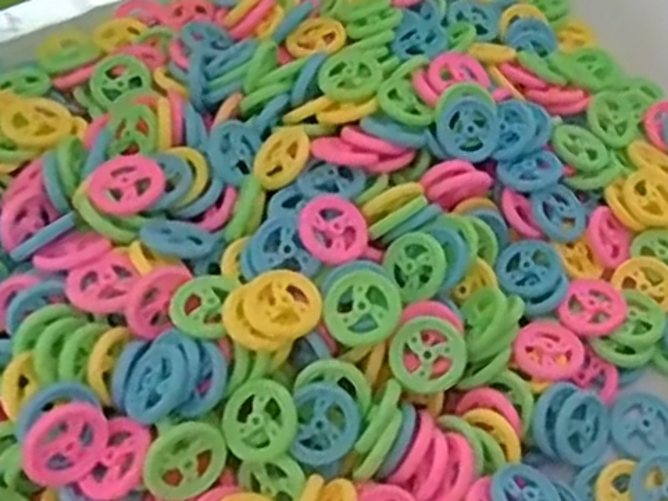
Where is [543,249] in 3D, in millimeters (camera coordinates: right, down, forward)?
(94, -1, 383)

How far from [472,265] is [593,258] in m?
0.065

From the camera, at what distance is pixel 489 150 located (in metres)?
0.394

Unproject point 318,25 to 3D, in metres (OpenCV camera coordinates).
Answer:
(-0.006, -0.114, 0.444)

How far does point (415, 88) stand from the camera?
1.333 feet

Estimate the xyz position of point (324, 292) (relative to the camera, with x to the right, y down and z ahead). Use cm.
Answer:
(-0.2, 1.6, 35.5)

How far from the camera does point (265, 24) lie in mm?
461

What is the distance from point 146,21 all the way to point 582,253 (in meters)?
0.277

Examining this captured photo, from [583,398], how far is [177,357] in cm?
16.1

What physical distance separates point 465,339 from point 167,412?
116 mm

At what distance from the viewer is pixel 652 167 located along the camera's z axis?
419mm

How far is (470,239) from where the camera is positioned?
36.9 cm

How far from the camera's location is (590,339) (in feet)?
1.223

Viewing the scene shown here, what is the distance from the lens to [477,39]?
1.468ft

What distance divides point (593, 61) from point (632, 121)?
0.045 meters

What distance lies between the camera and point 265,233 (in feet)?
1.228

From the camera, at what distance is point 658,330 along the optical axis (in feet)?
1.223

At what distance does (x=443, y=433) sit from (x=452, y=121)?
139mm
